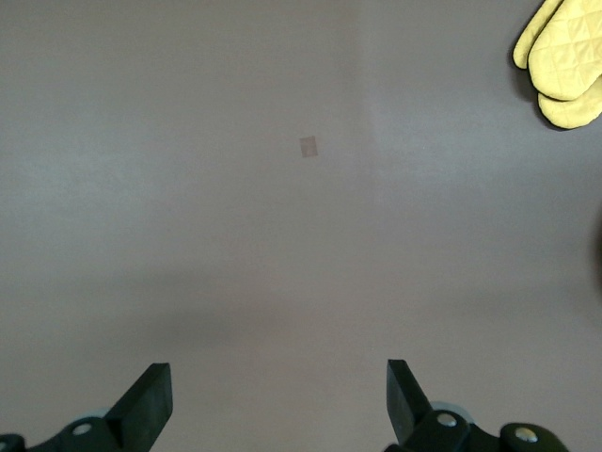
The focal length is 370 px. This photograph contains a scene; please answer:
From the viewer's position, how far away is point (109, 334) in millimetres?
574

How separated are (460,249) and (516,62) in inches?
11.23

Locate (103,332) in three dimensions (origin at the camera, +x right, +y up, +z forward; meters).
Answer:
(-0.317, -0.163, 0.574)

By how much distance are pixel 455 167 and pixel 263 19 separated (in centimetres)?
36.2

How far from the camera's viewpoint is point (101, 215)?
1.834 feet

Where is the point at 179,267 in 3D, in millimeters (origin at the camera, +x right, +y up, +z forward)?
(-193, -59, 564)

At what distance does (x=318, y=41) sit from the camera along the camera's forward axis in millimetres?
537

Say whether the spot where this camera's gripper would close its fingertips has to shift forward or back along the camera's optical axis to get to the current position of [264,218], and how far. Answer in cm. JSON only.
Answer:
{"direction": "forward", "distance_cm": 39.1}

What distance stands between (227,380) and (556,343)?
1.724ft

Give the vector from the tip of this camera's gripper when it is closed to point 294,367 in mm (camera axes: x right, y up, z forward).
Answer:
(-4, -156, 412)

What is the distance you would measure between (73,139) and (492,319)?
704 millimetres

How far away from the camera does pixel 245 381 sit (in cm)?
57.9

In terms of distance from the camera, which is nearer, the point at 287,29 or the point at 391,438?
the point at 287,29

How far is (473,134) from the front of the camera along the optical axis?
547 millimetres

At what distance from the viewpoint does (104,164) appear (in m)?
0.553

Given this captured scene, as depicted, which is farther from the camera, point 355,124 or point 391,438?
point 391,438

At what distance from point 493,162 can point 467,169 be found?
4.0 cm

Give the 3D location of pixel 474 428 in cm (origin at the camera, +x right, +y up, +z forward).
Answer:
(5.0, -5.8, 10.5)

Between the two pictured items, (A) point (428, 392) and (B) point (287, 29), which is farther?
(A) point (428, 392)

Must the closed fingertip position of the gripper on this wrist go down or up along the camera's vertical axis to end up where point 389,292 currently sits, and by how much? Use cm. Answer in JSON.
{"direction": "down", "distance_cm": 3.4}

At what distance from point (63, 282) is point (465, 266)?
24.73 inches

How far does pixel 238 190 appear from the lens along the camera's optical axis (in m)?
0.553

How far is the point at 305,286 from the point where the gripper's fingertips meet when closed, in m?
0.401

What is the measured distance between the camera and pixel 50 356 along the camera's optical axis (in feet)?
1.894

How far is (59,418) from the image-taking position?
585 mm
